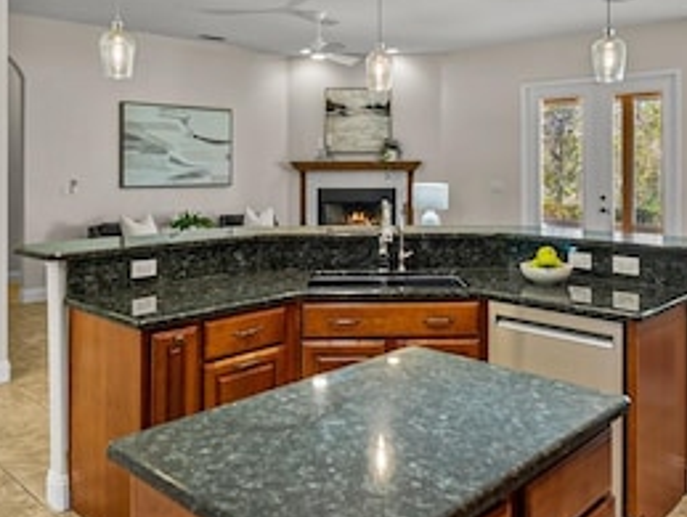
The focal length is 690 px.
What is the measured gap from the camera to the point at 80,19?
682 cm

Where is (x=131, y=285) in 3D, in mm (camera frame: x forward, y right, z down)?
(3105, -928, 99)

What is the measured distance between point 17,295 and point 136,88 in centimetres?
263

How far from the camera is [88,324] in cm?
278

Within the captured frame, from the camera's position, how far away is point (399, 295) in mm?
3025

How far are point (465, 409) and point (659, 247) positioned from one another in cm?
188

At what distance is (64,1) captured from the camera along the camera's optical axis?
19.6ft

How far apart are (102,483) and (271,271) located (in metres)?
1.27

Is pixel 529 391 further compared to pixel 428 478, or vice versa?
pixel 529 391

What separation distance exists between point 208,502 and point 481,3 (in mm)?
5638

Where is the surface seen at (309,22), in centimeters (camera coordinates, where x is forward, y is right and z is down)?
(666, -33, -236)

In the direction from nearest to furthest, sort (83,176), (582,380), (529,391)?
1. (529,391)
2. (582,380)
3. (83,176)

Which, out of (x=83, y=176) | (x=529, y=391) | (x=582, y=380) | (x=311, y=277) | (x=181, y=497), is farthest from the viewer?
(x=83, y=176)

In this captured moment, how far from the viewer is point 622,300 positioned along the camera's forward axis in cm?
279

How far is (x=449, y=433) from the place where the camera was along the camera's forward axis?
4.68 feet

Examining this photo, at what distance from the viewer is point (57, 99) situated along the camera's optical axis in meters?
7.02

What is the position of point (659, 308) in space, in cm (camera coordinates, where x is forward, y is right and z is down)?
(267, 122, 18)

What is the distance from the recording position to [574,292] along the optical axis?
3006 millimetres

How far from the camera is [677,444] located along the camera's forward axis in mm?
2976

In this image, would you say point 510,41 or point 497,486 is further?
point 510,41

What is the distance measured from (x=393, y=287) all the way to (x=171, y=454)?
6.33 ft

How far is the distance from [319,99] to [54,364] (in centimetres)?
660

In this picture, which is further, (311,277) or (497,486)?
(311,277)
